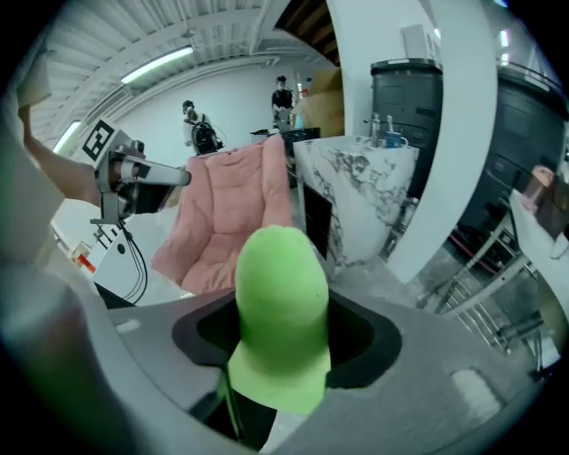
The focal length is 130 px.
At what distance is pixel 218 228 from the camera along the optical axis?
2.525ft

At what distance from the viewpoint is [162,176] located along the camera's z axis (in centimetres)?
15.1

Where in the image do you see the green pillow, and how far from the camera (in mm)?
(280, 292), 57 mm

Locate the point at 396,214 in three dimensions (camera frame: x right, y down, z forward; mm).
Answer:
(663, -43, 657)

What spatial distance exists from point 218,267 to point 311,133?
125.4cm

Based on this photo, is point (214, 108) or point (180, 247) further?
point (214, 108)

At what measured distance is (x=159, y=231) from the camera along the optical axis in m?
1.51

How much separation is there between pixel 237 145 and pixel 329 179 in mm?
3283

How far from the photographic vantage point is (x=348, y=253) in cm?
67.1

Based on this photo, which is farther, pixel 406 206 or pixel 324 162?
pixel 406 206

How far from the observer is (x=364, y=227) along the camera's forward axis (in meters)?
0.58

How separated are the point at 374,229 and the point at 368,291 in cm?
44.1

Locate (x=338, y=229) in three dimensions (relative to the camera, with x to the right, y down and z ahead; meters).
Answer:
(0.236, 0.035, 0.567)

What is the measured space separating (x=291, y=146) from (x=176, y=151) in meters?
3.06

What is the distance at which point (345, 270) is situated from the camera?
79.9 centimetres

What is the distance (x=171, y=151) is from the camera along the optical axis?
2.35 m

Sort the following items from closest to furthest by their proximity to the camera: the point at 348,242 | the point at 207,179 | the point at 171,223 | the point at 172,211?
the point at 348,242, the point at 207,179, the point at 171,223, the point at 172,211

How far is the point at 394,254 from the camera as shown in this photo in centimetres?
75.9
